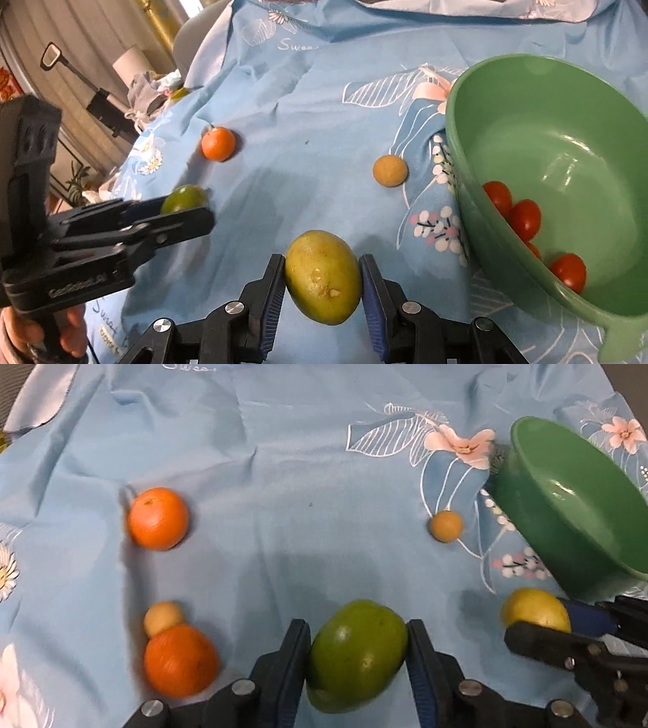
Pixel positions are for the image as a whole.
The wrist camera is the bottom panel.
> Which sits closer to the camera, the blue flowered cloth at (284, 446) or the green fruit at (356, 665), in this frame?
the green fruit
> Would the green fruit at (356, 665) make it through a 5 centimetres-wide passage? (Y/N)
Y
